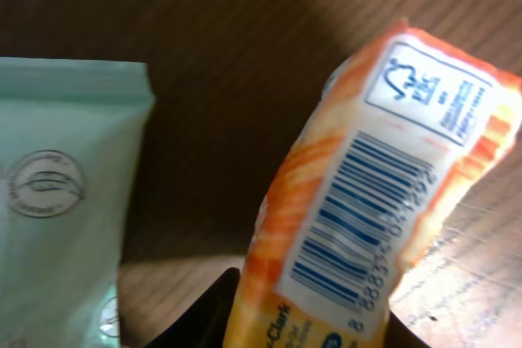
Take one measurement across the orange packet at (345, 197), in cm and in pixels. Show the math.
True size ≈ 3.2 cm
Edge pixels: (283, 163), (428, 244)
Size in the image = √((428 − 283)² + (244 − 163)²) = 166 px
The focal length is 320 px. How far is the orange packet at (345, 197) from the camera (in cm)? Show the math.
Depth = focal length × true size / size in the image = 320 × 3.2 / 166 = 6.2 cm
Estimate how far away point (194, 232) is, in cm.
10.7
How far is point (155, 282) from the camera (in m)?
0.111
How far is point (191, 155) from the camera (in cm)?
10.1
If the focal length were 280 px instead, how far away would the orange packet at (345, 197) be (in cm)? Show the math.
Depth = focal length × true size / size in the image = 280 × 3.2 / 166 = 5.4 cm
